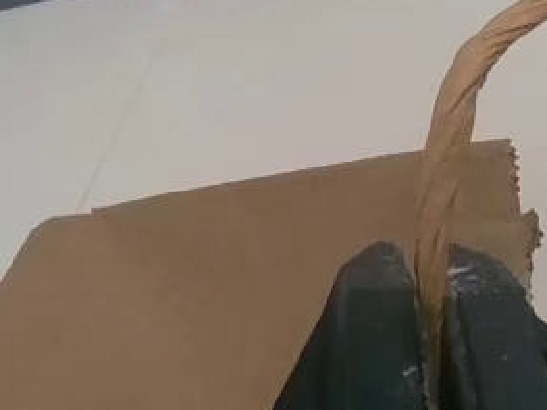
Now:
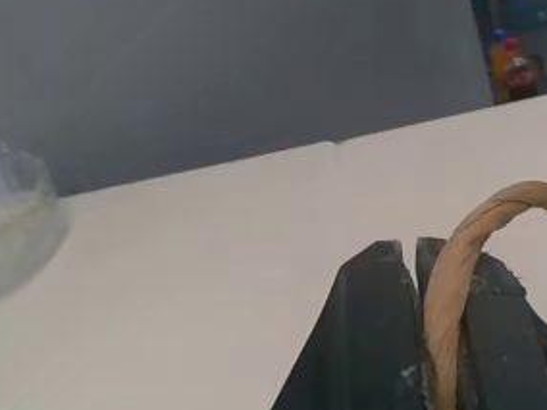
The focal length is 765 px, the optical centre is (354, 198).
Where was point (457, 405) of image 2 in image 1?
on the gripper
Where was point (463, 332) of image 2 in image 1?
on the gripper
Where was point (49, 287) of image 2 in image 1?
out of view
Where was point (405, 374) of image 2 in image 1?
on the gripper
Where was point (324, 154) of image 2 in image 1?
out of view
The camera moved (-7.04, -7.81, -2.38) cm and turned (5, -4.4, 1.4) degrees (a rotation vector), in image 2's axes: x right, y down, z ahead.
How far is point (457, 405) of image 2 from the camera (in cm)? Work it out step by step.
Same point in image 1: it moves with the camera, so can't triangulate
Estimated depth ≈ 6.8 cm
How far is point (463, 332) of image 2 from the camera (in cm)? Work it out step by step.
Same point in image 1: it moves with the camera, so can't triangulate
Estimated depth ≈ 7.3 cm
